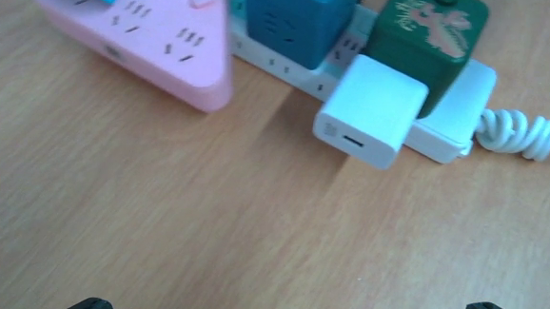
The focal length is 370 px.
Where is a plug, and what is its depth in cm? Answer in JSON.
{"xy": [367, 117], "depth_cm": 20.7}
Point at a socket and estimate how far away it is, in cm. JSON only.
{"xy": [164, 30], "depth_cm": 23.4}
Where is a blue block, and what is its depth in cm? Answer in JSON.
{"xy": [300, 5], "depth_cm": 21.6}
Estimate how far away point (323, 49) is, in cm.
24.9
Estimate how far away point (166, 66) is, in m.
0.226
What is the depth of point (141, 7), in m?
0.238
